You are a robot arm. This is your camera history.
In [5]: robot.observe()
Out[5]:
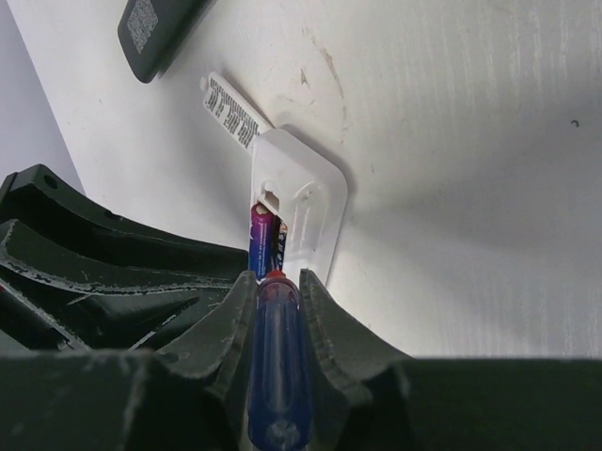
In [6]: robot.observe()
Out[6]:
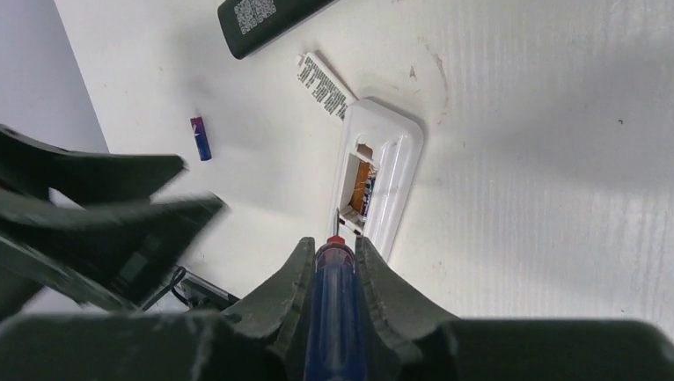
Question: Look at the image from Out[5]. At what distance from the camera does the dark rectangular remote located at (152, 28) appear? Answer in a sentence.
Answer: The camera's distance to the dark rectangular remote located at (152, 28) comes out to 22.0 cm.

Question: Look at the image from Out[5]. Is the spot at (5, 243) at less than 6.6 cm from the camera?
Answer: no

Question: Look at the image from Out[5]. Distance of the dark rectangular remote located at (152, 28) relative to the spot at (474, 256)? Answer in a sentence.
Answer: The direct distance between the spot at (474, 256) and the dark rectangular remote located at (152, 28) works out to 20.2 cm.

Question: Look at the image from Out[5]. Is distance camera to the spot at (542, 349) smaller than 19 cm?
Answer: yes

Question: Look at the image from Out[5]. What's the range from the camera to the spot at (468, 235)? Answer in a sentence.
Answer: The estimated depth of the spot at (468, 235) from the camera is 13.5 cm.

